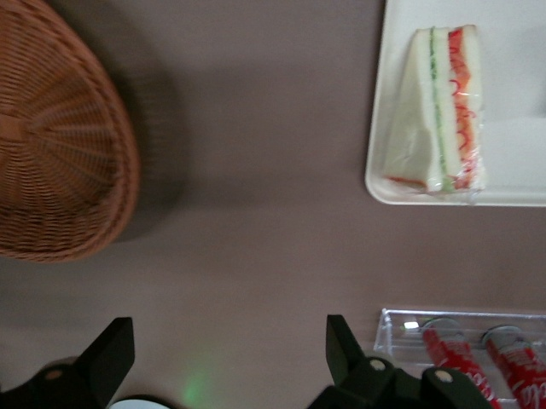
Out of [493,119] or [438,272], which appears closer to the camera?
[493,119]

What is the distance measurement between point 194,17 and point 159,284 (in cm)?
33.5

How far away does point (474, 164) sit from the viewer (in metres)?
0.255

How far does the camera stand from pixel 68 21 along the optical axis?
0.303 metres

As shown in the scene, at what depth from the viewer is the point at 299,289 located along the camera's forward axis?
445 millimetres

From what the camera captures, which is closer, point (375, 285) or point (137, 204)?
point (137, 204)

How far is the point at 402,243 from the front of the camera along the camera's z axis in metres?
0.397

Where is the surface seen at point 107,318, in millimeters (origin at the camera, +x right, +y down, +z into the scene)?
(-258, 168, 504)

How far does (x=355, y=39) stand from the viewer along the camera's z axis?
0.969ft

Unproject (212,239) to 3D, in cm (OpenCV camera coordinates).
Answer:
(-7.8, 3.8, 41.5)

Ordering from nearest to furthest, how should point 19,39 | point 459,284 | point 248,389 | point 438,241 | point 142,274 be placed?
point 19,39, point 438,241, point 459,284, point 142,274, point 248,389

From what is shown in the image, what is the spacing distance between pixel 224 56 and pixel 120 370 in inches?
10.77

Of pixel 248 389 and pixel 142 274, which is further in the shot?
pixel 248 389

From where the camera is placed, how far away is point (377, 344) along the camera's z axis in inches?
19.15

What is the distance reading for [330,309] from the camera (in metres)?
0.460

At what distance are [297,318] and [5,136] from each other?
414 mm

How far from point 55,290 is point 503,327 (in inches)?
24.95

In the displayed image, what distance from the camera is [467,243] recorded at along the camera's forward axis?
0.390 m

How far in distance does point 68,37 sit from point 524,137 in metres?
0.416

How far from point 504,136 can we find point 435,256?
0.155 metres

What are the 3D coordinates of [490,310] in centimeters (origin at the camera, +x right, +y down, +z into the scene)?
(28.5, 13.5, 43.7)

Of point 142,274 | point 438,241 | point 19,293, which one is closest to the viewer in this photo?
point 438,241

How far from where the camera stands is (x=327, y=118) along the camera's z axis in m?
0.331
